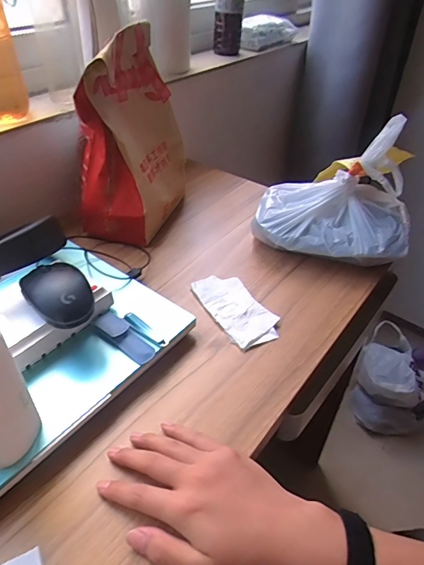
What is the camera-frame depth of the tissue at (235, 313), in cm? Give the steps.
Edge pixels: (203, 279), (269, 342)
True size across the view ≈ 11.8 cm
Size in the image = sqrt((269 - 203)^2 + (342 - 279)^2) = 91 px
Focal length ≈ 410 px
Distance from the camera = focal length * true size / size in the image = 410 * 11.8 / 91 = 53.2 cm
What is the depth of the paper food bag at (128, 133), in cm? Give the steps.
Edge pixels: (123, 27), (138, 246)
True size across the view ≈ 33.0 cm
Size in the image = sqrt((138 - 123)^2 + (246 - 27)^2) = 220 px
Distance from the camera = focal length * true size / size in the image = 410 * 33.0 / 220 = 61.5 cm
